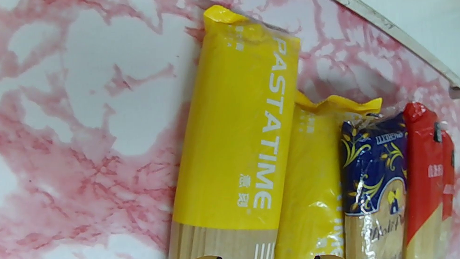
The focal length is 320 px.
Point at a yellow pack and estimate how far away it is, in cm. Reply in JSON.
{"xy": [233, 164], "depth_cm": 20.5}
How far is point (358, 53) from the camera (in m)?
0.34
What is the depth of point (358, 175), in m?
0.23
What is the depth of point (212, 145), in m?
0.20
